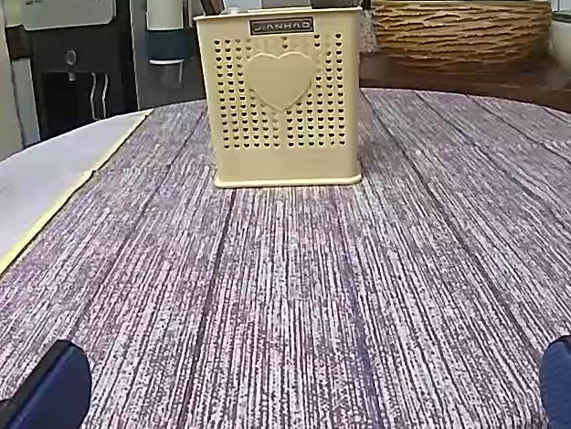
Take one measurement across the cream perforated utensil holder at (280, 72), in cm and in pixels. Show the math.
Real span ≈ 12.9 cm
Edge pixels: (207, 99), (357, 94)
Span in pixels = √((357 − 207)² + (99 − 94)²) = 150 px
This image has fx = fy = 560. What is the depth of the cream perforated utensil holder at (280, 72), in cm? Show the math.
Distance = focal length × real span / span in pixels = 560 × 12.9 / 150 = 48.2 cm
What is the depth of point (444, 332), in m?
0.280
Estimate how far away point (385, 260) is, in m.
0.362
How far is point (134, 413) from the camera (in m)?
0.227
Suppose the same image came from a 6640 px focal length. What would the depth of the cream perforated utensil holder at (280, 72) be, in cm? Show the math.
Distance = focal length × real span / span in pixels = 6640 × 12.9 / 150 = 571.0 cm
